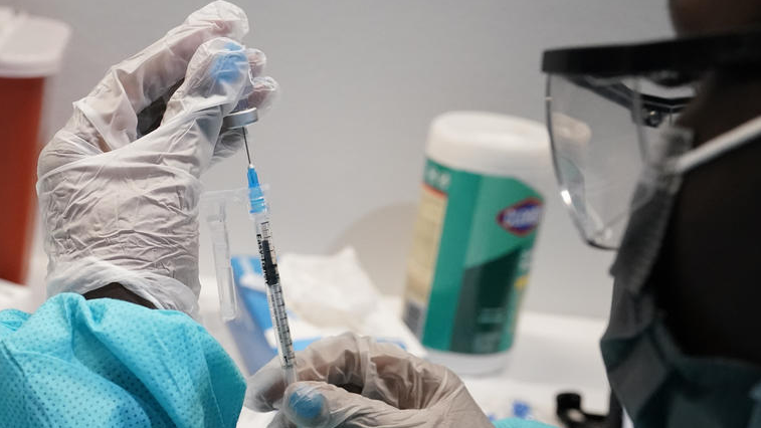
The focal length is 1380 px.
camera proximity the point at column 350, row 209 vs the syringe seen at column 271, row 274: syringe seen at column 271, row 274
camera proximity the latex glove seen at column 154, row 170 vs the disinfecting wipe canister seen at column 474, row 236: latex glove
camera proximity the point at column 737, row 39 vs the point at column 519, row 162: point at column 737, row 39
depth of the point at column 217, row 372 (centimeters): 59.2
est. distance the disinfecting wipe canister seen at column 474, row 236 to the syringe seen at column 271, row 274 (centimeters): 31.0
